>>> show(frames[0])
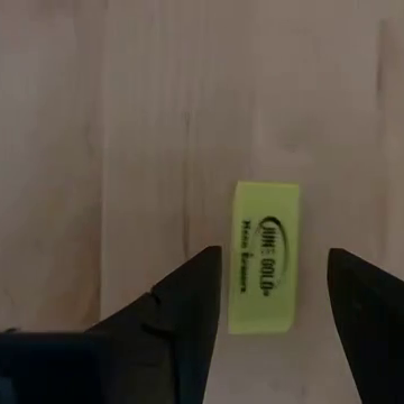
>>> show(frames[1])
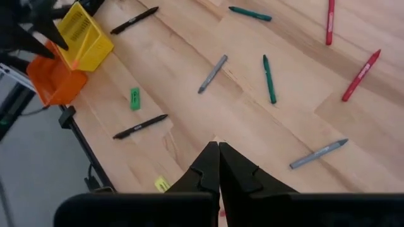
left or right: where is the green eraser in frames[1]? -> left
